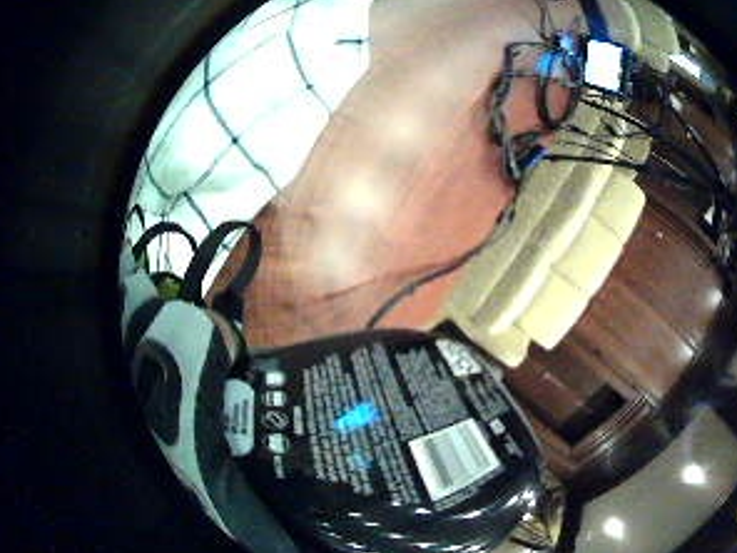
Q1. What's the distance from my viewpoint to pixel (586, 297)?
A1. 66.3 cm

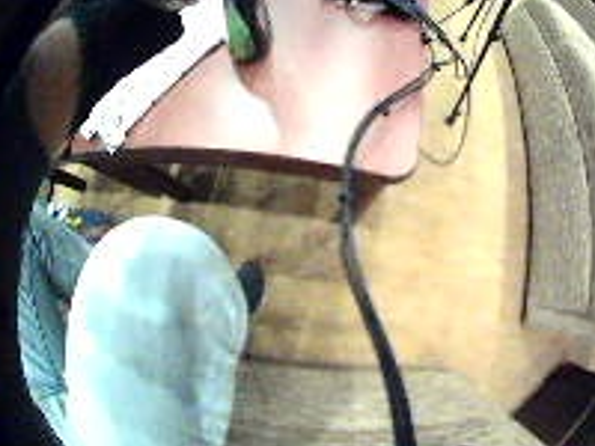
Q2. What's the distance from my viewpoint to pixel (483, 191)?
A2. 69.5 cm

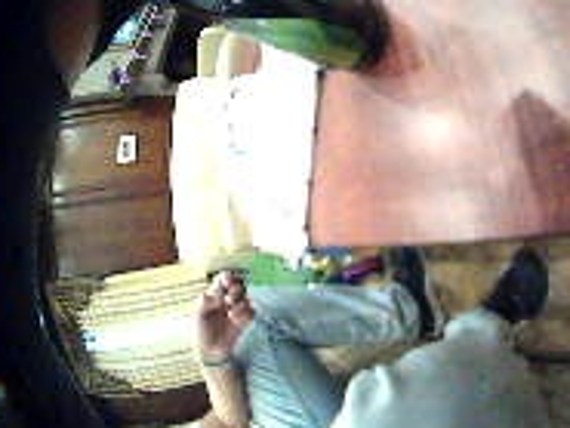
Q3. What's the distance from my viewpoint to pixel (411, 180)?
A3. 15.6 cm

